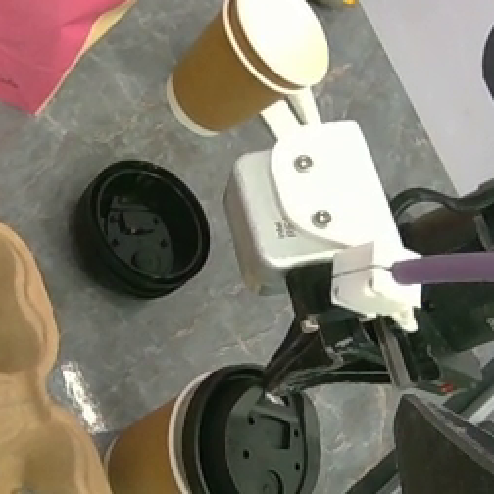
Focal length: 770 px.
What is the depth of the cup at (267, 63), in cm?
56.4
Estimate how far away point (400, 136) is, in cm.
81.4
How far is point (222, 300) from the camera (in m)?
0.574
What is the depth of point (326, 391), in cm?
61.2
